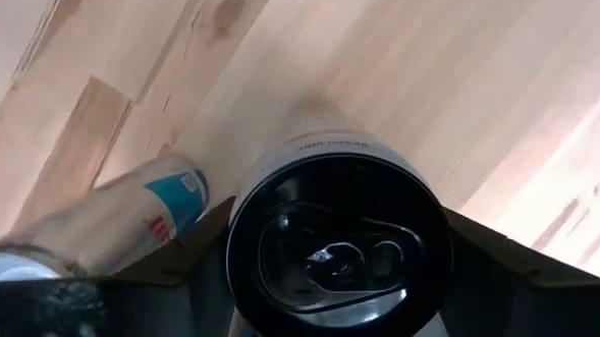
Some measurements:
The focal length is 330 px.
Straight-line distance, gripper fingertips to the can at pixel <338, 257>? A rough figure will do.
About 3 cm straight-line.
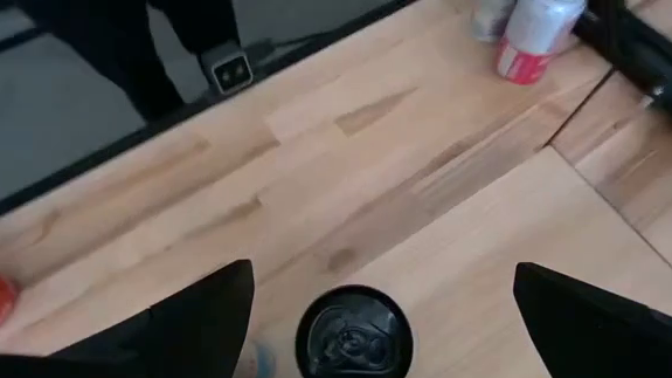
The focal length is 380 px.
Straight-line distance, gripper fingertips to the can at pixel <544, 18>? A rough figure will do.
About 40 cm straight-line.
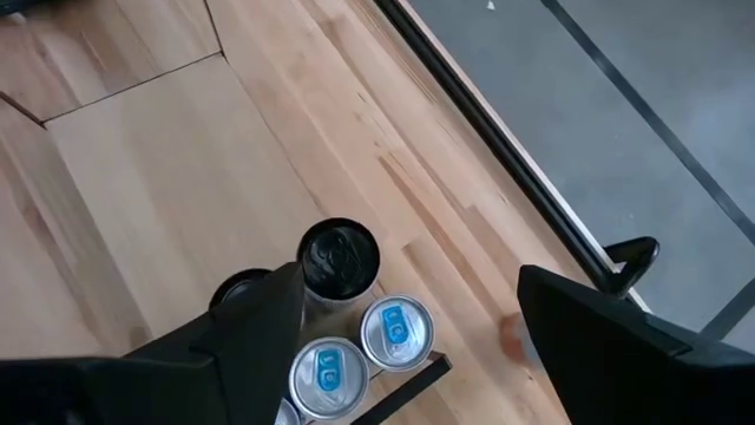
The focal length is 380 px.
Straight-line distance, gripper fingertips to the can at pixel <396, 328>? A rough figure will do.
About 17 cm straight-line.
